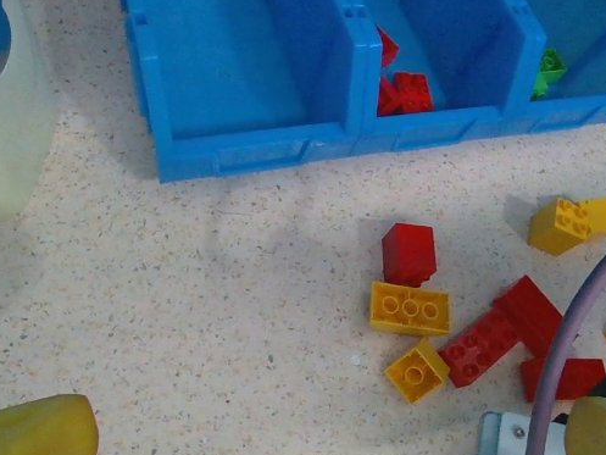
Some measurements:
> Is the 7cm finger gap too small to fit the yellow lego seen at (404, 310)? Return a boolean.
False
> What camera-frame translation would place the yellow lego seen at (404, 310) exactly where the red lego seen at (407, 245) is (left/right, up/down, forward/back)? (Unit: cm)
0.5cm to the right, 4.8cm up, 1.1cm forward.
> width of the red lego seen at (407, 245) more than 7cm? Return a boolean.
False
